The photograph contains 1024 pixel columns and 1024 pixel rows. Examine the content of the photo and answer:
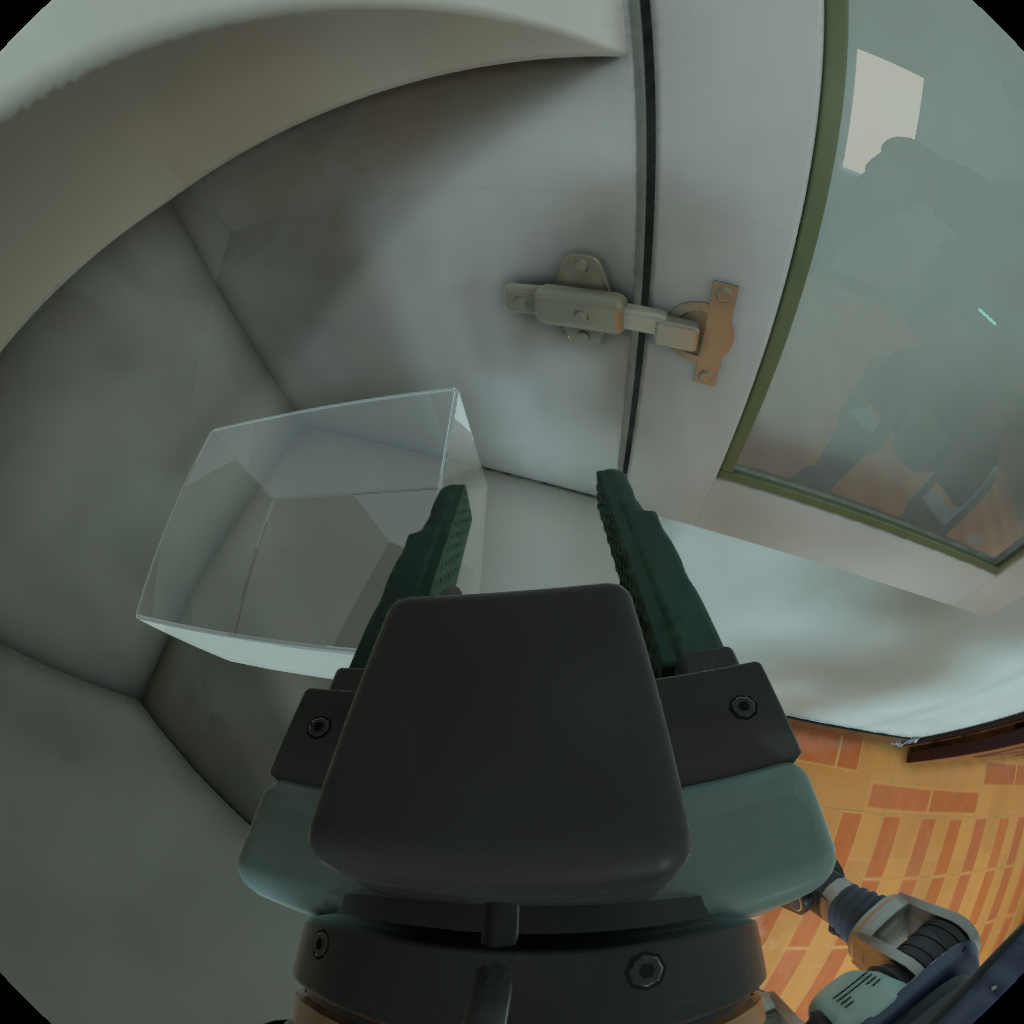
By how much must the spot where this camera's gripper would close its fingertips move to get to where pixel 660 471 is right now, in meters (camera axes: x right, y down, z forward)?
(0.091, -0.020, 0.098)

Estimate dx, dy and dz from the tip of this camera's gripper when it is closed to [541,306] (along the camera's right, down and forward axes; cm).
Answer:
(0.6, -9.3, 1.6)

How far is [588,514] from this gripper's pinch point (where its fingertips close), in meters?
0.165

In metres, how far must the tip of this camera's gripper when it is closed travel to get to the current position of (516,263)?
0.120

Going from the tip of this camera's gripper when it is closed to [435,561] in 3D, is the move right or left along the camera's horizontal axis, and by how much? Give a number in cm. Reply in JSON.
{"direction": "left", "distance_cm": 3.1}

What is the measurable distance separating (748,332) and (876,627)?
1.669 feet

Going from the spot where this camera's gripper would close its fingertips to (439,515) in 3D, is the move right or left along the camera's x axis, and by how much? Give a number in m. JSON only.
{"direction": "left", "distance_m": 0.034}

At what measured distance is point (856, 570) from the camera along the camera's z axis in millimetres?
250

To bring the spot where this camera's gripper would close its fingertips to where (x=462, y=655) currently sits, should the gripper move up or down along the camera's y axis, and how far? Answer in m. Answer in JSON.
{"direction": "down", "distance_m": 0.022}

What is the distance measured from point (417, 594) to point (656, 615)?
0.196ft

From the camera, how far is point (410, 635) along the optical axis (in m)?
0.045

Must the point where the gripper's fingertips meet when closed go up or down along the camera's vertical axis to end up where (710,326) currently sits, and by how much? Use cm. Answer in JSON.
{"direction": "up", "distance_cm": 7.9}

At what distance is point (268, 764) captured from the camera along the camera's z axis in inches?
9.53

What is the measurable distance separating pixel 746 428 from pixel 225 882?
0.406 meters

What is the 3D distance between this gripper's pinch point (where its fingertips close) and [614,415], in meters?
0.112

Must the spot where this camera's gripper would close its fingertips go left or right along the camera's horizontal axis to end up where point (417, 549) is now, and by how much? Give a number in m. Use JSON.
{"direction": "left", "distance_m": 0.037}

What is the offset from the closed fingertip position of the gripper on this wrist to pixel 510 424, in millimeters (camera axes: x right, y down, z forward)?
(-9, -57, 130)

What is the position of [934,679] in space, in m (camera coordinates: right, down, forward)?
(0.767, 0.304, 0.426)

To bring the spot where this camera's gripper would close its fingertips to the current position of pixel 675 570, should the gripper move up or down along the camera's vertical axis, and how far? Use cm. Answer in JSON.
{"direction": "down", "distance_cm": 2.2}

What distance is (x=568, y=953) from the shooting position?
0.020m
